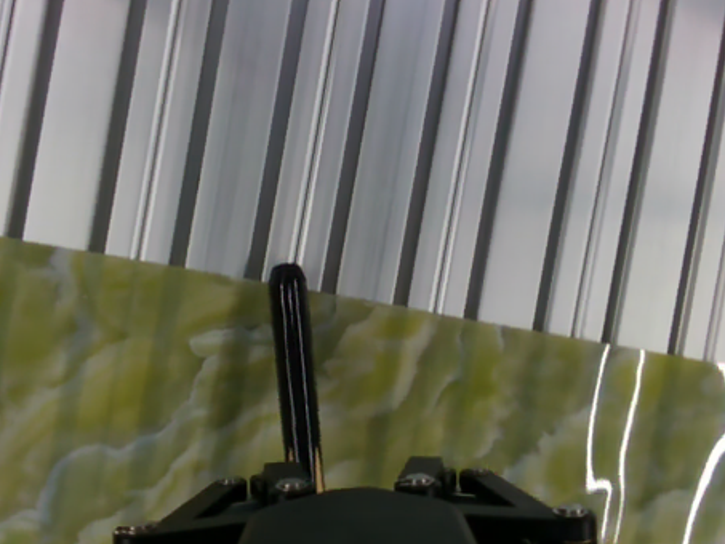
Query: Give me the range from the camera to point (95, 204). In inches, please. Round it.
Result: Roughly 15 inches
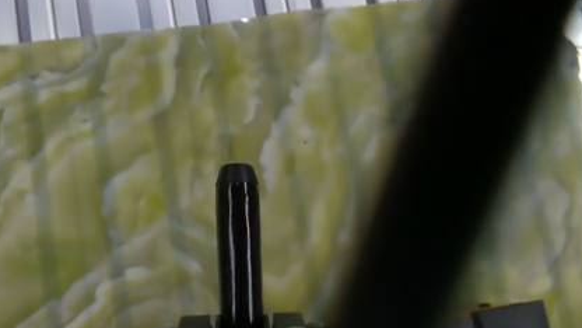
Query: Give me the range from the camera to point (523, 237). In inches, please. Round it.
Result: Roughly 17 inches
